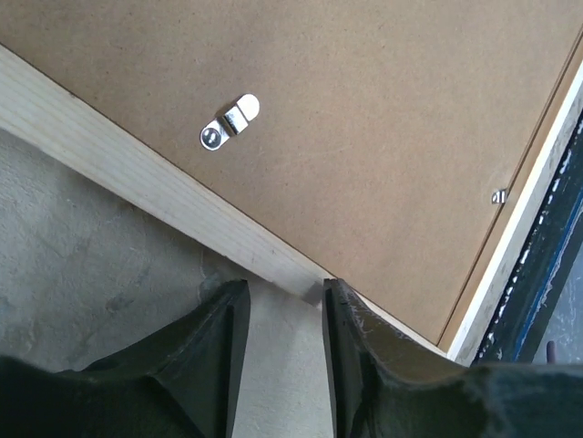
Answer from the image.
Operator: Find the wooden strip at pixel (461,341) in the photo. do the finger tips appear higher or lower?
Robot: In the photo, the finger tips appear higher than the wooden strip at pixel (461,341).
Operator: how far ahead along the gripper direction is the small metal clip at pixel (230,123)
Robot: The remaining forward travel before the fingers are even with the small metal clip at pixel (230,123) is 24 mm.
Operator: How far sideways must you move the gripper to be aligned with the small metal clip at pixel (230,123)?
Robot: The arm's lateral step to align the jaws with the small metal clip at pixel (230,123) is 16 mm left.
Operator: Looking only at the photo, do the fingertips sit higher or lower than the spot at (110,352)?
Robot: In the photo, the fingertips appear higher than the spot at (110,352).
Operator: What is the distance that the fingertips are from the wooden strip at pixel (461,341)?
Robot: The wooden strip at pixel (461,341) lies roughly 148 mm from the fingertips.
